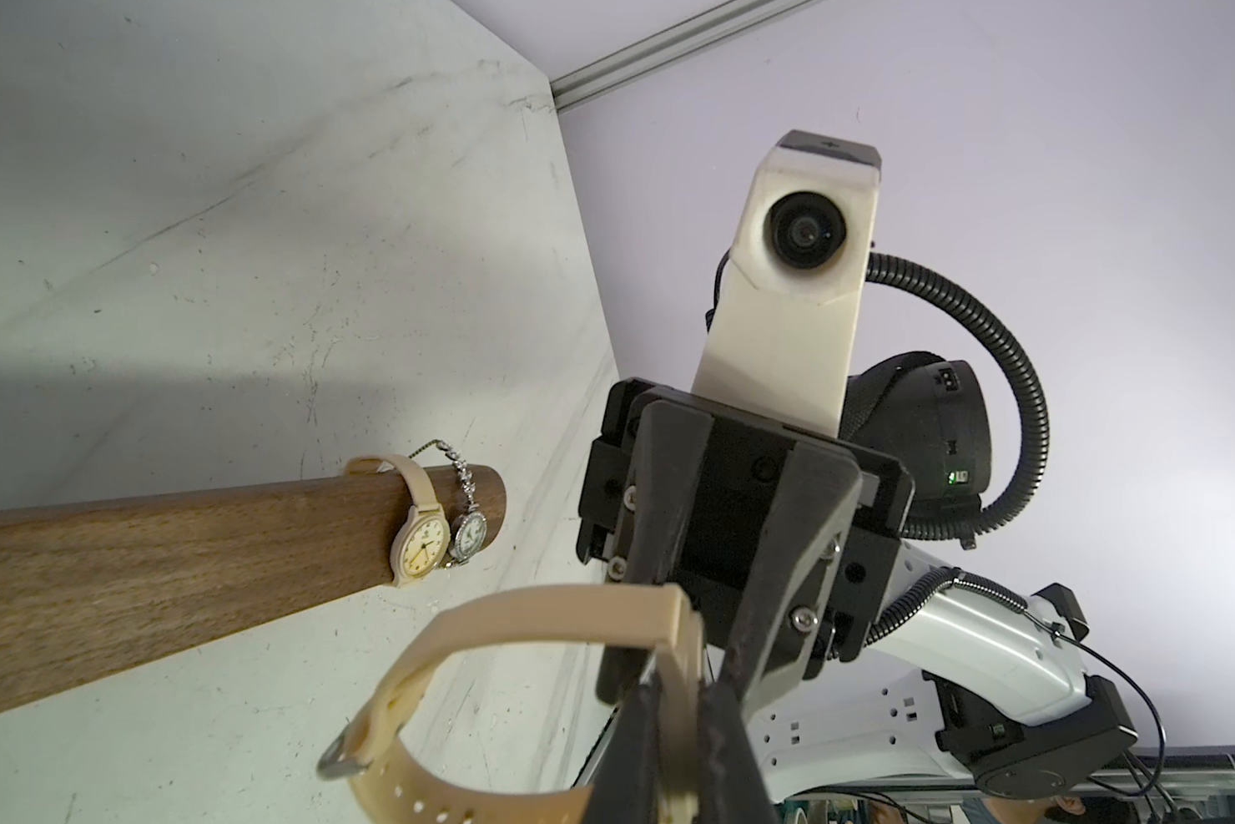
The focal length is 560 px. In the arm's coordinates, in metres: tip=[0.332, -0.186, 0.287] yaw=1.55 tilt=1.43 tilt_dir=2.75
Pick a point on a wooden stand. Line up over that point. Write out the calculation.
Wooden stand: pixel (42, 599)
Spot straight below the gripper: (383, 747)
Gap right in the image ≈ -0.023 m
Gap up in the image ≈ 0.039 m
Image right, in the arm's axes = (cos(yaw), sin(yaw)) = (cos(1.55), sin(1.55)) = (0.021, 1.000)
Image up, in the arm's axes = (-sin(yaw), cos(yaw)) = (-1.000, 0.021)
Move = gap right · image right + gap up · image up = -0.023 · (0.021, 1.000) + 0.039 · (-1.000, 0.021) = (-0.039, -0.022) m
Target = tip + move = (0.332, -0.186) + (-0.039, -0.022) = (0.293, -0.208) m
Distance to move = √((-0.039)² + (-0.022)²) = 0.045 m
Lined up before moving (within 0.02 m)? 0.045 ≥ 0.02, so no
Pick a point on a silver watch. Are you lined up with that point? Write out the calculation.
Silver watch: pixel (471, 526)
Spot straight below the gripper: (383, 747)
Gap right in the image ≈ 0.122 m
Gap up in the image ≈ 0.132 m
Image right, in the arm's axes = (cos(yaw), sin(yaw)) = (cos(1.55), sin(1.55)) = (0.021, 1.000)
Image up, in the arm's axes = (-sin(yaw), cos(yaw)) = (-1.000, 0.021)
Move = gap right · image right + gap up · image up = 0.122 · (0.021, 1.000) + 0.132 · (-1.000, 0.021) = (-0.129, 0.125) m
Target = tip + move = (0.332, -0.186) + (-0.129, 0.125) = (0.203, -0.061) m
Distance to move = √((-0.129)² + 0.125²) = 0.180 m
Lined up (within 0.02 m)? 0.180 ≥ 0.02, so no
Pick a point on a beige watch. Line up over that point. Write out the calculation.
Beige watch: pixel (421, 543)
Spot straight below the gripper: (383, 747)
Gap right in the image ≈ 0.093 m
Gap up in the image ≈ 0.107 m
Image right, in the arm's axes = (cos(yaw), sin(yaw)) = (cos(1.55), sin(1.55)) = (0.021, 1.000)
Image up, in the arm's axes = (-sin(yaw), cos(yaw)) = (-1.000, 0.021)
Move = gap right · image right + gap up · image up = 0.093 · (0.021, 1.000) + 0.107 · (-1.000, 0.021) = (-0.105, 0.095) m
Target = tip + move = (0.332, -0.186) + (-0.105, 0.095) = (0.227, -0.091) m
Distance to move = √((-0.105)² + 0.095²) = 0.142 m
Lined up before moving (within 0.02 m)? 0.142 ≥ 0.02, so no
